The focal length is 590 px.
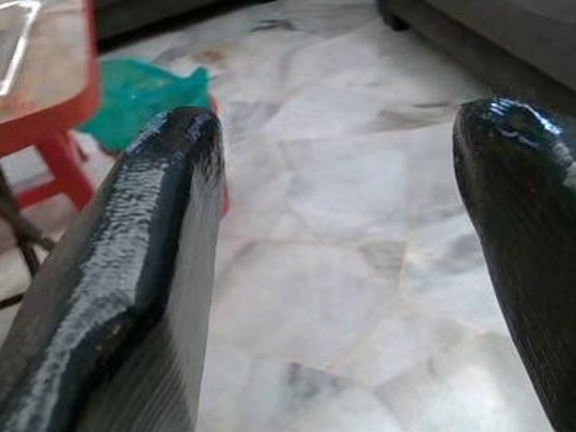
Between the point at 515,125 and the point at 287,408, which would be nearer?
the point at 515,125

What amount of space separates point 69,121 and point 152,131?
0.299 m

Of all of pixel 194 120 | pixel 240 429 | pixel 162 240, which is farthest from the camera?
pixel 240 429

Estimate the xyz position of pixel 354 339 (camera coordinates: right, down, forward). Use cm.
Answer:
(11.4, 21.7, 106.1)

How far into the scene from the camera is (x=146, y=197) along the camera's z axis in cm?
6.4

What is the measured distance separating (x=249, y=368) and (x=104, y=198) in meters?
1.028

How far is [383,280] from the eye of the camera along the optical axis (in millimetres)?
1146

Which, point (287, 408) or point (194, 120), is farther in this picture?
point (287, 408)

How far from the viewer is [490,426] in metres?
0.899

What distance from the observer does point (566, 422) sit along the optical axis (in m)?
0.072

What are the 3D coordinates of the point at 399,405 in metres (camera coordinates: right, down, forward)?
(0.173, 0.296, 0.953)

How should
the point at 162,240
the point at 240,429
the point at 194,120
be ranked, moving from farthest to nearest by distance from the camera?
the point at 240,429
the point at 194,120
the point at 162,240

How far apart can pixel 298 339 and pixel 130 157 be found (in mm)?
1037

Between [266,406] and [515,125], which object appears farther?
[266,406]

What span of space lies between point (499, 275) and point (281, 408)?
0.955 metres

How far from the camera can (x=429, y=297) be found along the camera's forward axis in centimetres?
109.3

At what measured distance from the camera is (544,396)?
0.251ft

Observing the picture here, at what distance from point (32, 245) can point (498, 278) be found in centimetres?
90.9

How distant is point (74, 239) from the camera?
6.2cm

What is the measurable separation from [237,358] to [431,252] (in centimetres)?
42.4

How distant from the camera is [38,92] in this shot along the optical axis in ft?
1.160

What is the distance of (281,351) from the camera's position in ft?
3.519

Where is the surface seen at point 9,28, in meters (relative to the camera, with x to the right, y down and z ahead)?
(-0.224, -0.150, 0.457)
